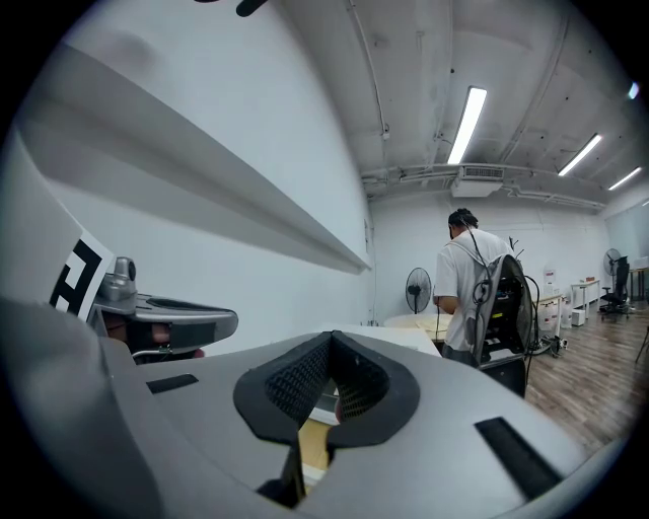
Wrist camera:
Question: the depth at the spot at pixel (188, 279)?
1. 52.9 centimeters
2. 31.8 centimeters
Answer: 2

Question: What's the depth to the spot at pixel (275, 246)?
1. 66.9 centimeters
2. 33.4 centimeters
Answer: 1

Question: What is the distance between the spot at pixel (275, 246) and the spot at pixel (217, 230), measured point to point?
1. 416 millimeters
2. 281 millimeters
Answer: 2

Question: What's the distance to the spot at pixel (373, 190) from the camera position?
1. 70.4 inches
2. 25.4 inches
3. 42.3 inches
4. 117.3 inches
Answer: 4

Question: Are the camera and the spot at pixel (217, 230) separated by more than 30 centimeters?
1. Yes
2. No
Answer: 1

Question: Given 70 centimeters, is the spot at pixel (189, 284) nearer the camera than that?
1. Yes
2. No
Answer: 1

